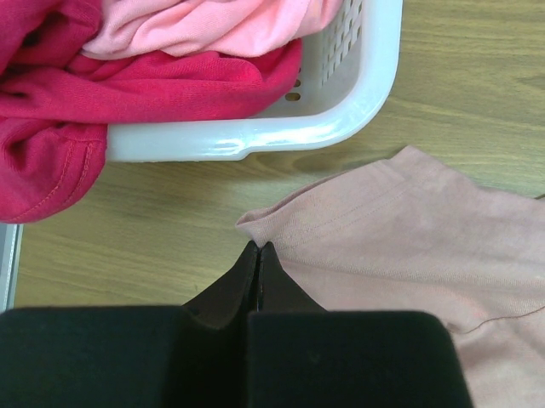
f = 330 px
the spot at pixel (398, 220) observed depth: 9.2 inches
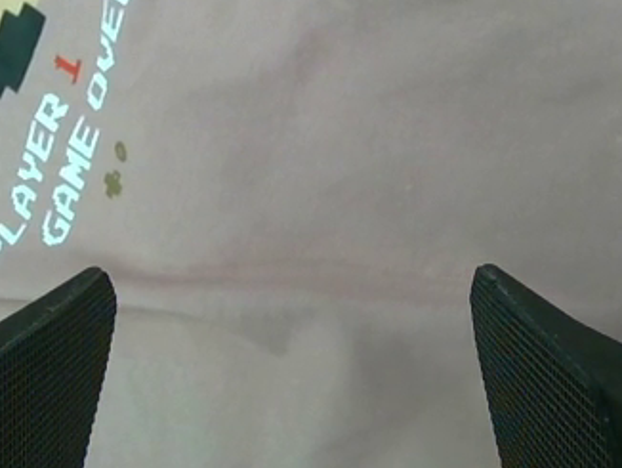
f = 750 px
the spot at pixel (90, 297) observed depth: 5.4 inches
